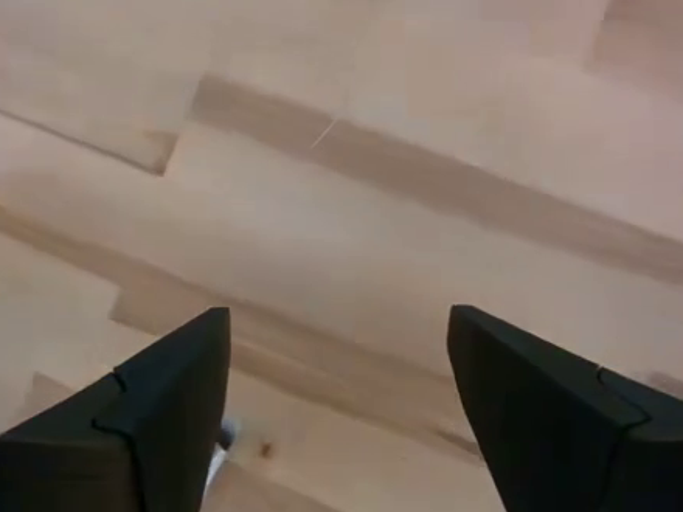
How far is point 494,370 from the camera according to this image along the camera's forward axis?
89mm

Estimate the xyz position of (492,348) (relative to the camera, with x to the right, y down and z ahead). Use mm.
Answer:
(26, 16, 90)

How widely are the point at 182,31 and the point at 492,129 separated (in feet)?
0.40

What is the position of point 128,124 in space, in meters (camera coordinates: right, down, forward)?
(-0.082, -0.051, 0.187)

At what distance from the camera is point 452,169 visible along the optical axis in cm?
18.0

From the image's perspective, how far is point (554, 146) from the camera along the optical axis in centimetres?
17.8

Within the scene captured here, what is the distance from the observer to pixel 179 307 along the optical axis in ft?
0.61

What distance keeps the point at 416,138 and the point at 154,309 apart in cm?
11.5

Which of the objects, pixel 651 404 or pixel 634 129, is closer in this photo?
pixel 651 404

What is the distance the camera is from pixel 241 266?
184mm

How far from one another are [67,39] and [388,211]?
0.14 m

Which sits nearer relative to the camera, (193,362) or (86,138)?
(193,362)

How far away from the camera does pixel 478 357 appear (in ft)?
0.31

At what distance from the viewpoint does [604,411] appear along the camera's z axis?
6.7 cm

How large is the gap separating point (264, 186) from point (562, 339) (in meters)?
0.12

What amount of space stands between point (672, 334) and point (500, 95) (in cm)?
9.8

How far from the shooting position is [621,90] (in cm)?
17.7

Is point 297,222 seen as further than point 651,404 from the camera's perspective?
Yes

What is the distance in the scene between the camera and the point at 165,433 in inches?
2.54

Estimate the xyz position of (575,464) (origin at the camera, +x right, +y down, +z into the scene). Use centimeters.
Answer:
(3.1, 2.8, 7.0)
